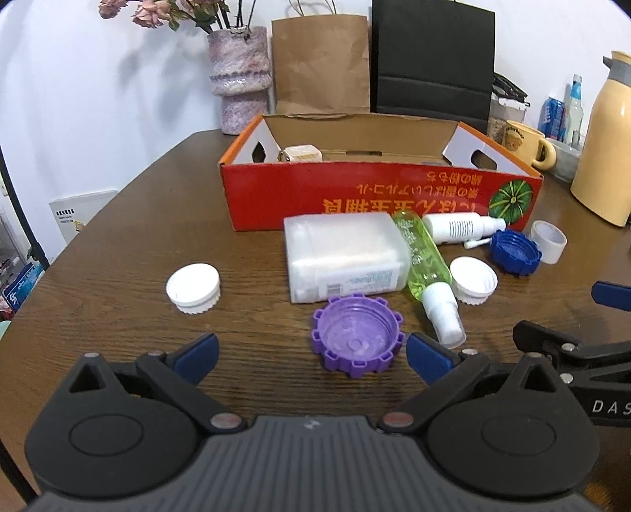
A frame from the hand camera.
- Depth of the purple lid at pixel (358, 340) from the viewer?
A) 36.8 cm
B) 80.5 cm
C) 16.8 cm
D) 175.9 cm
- C)
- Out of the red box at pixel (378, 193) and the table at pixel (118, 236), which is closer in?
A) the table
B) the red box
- B)
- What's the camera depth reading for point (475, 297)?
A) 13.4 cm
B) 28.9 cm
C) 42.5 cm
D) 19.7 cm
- D)
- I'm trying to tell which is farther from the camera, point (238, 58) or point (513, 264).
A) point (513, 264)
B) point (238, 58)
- B)
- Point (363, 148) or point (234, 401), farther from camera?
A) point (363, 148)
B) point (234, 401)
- A)
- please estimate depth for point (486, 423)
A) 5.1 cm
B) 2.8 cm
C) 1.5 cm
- A)
